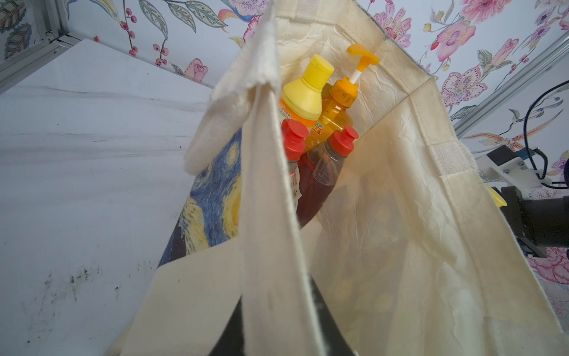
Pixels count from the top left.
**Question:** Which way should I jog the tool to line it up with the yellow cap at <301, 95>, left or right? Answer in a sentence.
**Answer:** With the gripper as reference, the yellow cap at <301, 95> sits to the right.

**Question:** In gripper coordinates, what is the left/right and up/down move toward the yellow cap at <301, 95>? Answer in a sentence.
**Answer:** The alignment correction needed for the yellow cap at <301, 95> in the gripper's frame is 21 millimetres right and 61 millimetres up.

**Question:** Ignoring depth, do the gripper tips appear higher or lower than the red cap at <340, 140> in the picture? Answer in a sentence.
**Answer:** In the picture, the gripper tips appear lower than the red cap at <340, 140>.

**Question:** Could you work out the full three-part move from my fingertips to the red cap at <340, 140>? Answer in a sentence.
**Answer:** The gripper-frame move from the fingertips to the red cap at <340, 140> is 64 millimetres right, 20 millimetres up and 147 millimetres forward.

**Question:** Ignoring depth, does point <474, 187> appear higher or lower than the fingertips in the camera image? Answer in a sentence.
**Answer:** In the camera image, point <474, 187> appears higher than the fingertips.

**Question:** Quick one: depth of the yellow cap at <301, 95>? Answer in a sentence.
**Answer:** The camera is separated from the yellow cap at <301, 95> by 215 millimetres.

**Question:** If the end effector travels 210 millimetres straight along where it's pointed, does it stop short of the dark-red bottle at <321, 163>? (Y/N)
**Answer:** N.

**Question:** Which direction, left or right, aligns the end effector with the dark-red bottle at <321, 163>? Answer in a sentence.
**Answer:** With the gripper as reference, the dark-red bottle at <321, 163> sits to the right.

